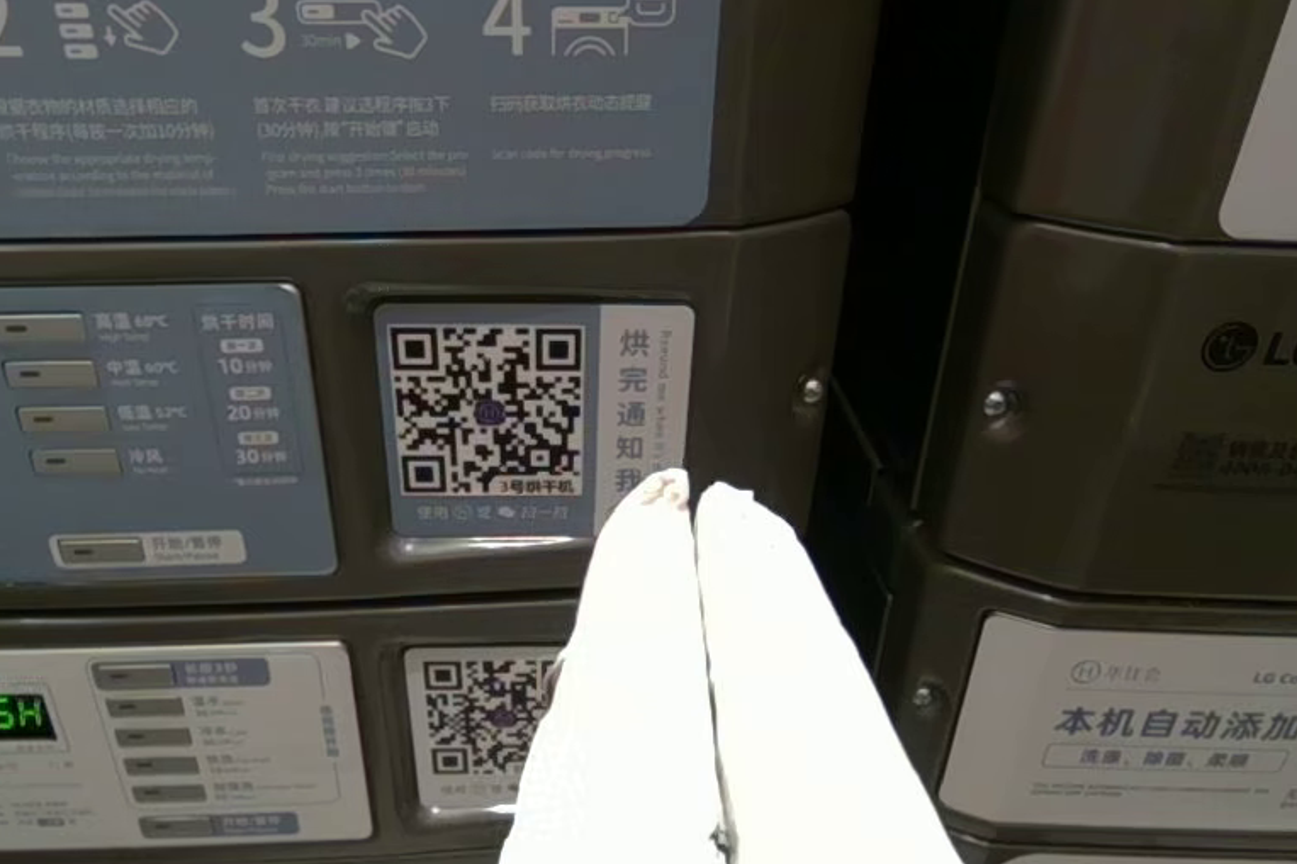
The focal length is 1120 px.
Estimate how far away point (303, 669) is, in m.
0.410
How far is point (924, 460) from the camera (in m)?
0.425
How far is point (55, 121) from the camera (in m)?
0.296
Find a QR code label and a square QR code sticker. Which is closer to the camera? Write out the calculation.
QR code label: pixel (488, 379), depth ≈ 35.2 cm
Square QR code sticker: pixel (479, 688), depth ≈ 42.7 cm
Compare the depths: 35.2 < 42.7
Closer: QR code label
